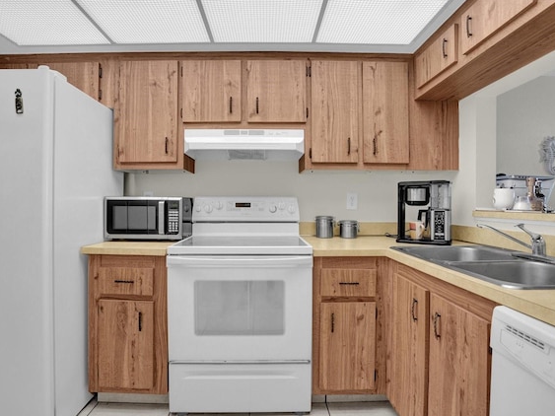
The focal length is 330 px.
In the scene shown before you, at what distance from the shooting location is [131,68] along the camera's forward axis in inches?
86.3

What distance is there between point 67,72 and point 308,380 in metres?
2.48

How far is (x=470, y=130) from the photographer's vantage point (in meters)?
2.16

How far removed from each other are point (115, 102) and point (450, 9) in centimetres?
209

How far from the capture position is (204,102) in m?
2.20

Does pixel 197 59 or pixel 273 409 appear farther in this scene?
pixel 197 59

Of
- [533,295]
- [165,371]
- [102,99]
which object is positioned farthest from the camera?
[102,99]

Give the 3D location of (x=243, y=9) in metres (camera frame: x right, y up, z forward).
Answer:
(-0.18, 1.06, 1.75)

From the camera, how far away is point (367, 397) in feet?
6.39

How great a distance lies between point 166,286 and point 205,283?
0.76 feet

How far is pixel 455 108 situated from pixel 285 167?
4.06ft

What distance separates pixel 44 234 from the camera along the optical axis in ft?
5.09

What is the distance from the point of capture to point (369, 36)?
2.06 m

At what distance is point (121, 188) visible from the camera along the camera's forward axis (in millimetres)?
2401

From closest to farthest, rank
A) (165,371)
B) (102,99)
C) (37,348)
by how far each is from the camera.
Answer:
(37,348) → (165,371) → (102,99)

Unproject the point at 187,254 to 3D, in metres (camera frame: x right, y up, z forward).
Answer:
(-0.49, -0.26, 1.79)

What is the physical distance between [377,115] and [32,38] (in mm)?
2275

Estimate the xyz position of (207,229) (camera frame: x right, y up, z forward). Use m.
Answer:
(-0.51, -0.15, 2.37)

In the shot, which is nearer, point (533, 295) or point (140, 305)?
point (533, 295)

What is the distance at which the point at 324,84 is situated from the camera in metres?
2.23

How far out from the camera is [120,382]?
1.83 meters

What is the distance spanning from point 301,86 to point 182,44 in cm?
82

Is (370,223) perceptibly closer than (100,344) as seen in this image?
No
